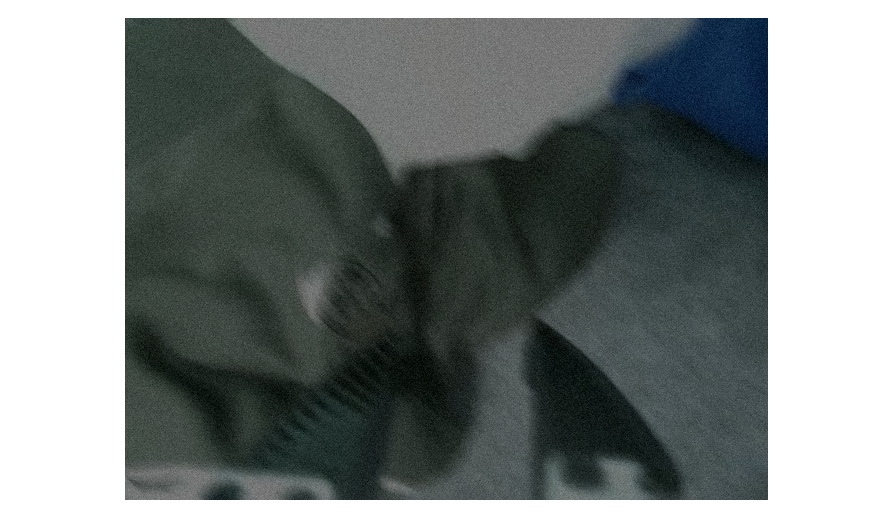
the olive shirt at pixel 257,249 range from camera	14.0cm
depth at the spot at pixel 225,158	13.8cm
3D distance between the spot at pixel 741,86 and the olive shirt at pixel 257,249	15.4cm
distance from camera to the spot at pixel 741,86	13.5cm
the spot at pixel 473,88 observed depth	15.7cm
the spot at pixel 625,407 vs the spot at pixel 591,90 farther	the spot at pixel 591,90
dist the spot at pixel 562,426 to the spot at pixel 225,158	12.0cm
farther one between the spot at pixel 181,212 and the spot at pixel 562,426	the spot at pixel 181,212
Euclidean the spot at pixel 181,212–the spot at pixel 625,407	13.3cm
